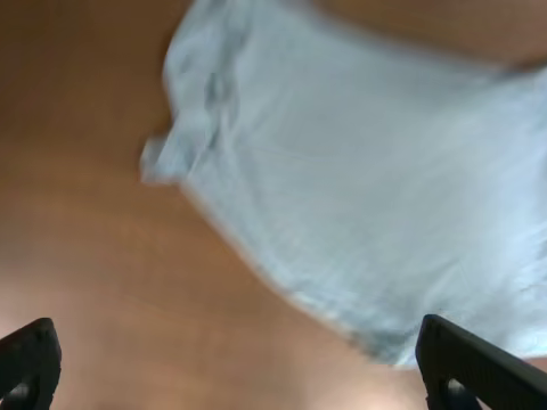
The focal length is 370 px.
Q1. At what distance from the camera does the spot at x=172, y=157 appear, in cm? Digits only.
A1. 45.8

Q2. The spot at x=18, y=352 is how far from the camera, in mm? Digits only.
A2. 74

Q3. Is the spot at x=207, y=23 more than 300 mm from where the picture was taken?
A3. yes

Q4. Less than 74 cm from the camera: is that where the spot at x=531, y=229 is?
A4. yes

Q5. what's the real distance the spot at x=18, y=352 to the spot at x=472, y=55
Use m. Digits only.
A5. 0.628

